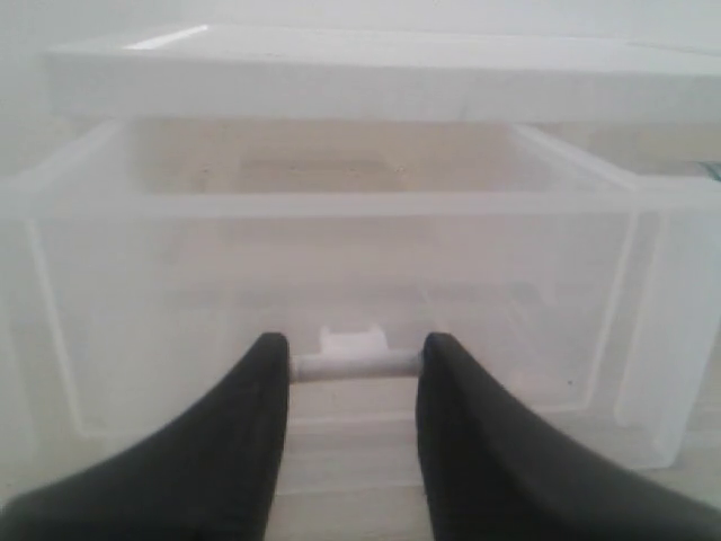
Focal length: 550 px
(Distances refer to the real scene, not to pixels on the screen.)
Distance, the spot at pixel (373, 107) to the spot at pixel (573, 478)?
140 mm.

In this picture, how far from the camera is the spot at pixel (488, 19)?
408 mm.

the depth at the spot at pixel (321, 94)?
176 mm.

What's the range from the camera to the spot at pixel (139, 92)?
167 mm.

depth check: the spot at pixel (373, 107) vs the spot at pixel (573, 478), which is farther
The spot at pixel (373, 107).

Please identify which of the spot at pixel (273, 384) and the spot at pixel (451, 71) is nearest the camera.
The spot at pixel (273, 384).

